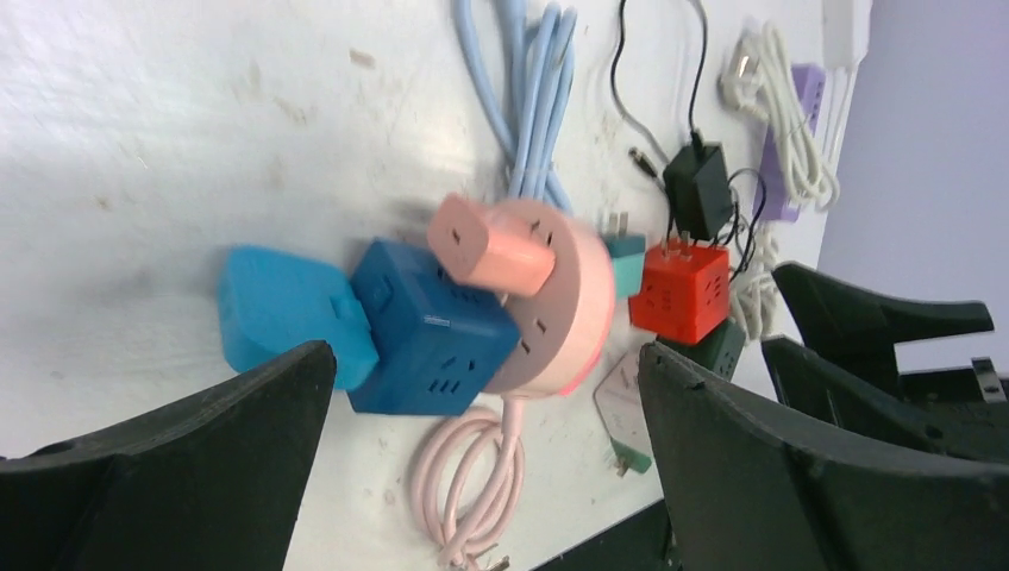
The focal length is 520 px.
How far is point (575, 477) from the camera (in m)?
0.43
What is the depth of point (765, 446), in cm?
7.5
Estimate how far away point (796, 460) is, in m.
0.07
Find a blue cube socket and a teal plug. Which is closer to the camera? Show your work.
Blue cube socket: pixel (443, 326), depth ≈ 20.8 cm
Teal plug: pixel (625, 244), depth ≈ 36.8 cm
Comparison: 20.8 < 36.8
Closer to the camera: blue cube socket
